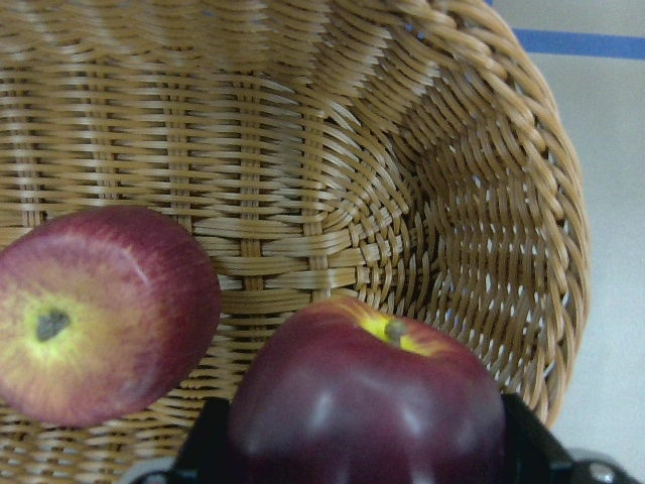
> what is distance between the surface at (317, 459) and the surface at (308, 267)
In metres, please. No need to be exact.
0.11 metres
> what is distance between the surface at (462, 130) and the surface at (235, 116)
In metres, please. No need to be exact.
0.10 metres
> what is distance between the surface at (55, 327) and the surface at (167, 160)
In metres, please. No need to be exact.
0.09 metres
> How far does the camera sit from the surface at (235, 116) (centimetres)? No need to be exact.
21 centimetres
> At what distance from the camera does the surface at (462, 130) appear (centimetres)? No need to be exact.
18 centimetres
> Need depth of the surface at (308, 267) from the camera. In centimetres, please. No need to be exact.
22 centimetres
